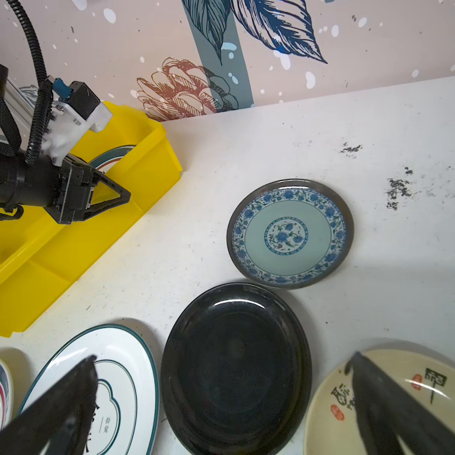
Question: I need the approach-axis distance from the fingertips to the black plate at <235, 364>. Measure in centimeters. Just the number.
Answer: 11.1

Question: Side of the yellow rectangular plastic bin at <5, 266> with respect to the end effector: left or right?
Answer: left

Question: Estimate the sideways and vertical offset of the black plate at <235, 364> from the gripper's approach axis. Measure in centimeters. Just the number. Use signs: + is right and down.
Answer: [0.9, 14.6]

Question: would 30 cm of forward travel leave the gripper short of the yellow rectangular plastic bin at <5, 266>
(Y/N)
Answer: N

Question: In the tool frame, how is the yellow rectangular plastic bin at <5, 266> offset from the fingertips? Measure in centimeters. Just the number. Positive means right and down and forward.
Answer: [-27.4, 9.6, 19.6]

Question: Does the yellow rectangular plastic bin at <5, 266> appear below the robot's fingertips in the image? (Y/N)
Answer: N

